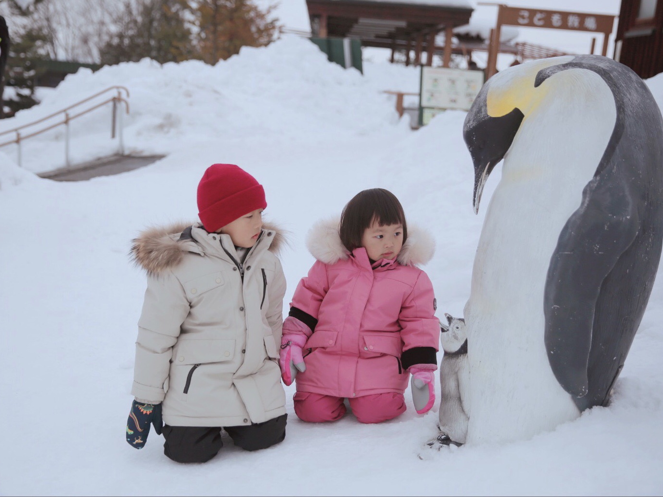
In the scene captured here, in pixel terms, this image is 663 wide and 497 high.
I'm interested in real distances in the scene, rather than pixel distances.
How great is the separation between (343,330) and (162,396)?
0.67 m

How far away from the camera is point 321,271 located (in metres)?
2.26

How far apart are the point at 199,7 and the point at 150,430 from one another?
17.4 meters

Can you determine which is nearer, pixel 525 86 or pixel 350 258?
pixel 525 86

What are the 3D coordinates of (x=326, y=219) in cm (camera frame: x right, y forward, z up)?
(-2, 232, 12)

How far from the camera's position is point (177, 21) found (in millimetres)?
20852

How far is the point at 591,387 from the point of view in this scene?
1685mm

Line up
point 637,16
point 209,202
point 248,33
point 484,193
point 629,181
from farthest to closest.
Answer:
1. point 248,33
2. point 637,16
3. point 484,193
4. point 209,202
5. point 629,181

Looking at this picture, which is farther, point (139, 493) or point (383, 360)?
point (383, 360)

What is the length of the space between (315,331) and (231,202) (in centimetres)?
61

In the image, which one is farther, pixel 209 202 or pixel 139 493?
pixel 209 202

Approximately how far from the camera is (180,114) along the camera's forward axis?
10.1 metres

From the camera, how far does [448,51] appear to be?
13877 millimetres

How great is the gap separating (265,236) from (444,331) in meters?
0.70

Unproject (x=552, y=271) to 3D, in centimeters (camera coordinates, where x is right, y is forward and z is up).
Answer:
(60, 155, -6)

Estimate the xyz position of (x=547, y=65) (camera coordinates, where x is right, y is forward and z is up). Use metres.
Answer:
(0.64, 1.71, 0.55)

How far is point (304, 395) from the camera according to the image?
217 cm

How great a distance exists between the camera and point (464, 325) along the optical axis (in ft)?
5.93

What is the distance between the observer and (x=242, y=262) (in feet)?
6.56

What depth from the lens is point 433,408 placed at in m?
2.21

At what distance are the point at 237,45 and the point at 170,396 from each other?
61.3 feet

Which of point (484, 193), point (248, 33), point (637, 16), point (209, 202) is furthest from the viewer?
point (248, 33)

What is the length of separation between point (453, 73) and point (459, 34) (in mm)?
9089
